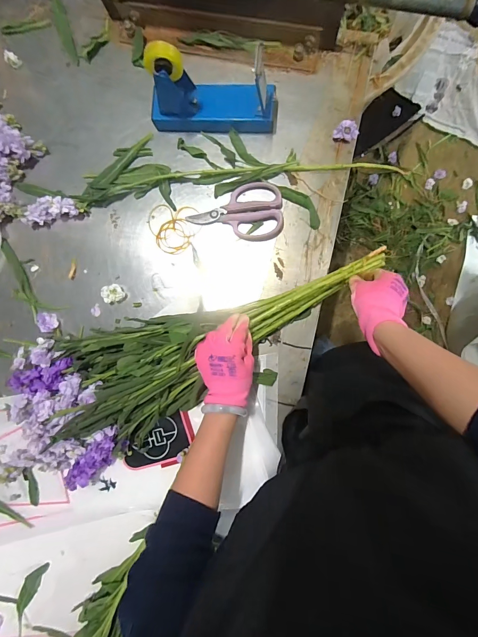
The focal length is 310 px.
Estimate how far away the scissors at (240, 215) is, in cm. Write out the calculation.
Opposite edges: (186, 217), (283, 217)
Actual size across the line of sight ~ 16.2 cm
Size in the image = 283 - 186 = 97 px
Depth = focal length * actual size / size in the image = 310 * 16.2 / 97 = 51.8 cm
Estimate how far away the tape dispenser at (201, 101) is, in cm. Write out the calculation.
Opposite edges: (152, 89), (275, 89)
Actual size across the line of sight ~ 18.5 cm
Size in the image = 275 - 152 = 123 px
Depth = focal length * actual size / size in the image = 310 * 18.5 / 123 = 46.6 cm
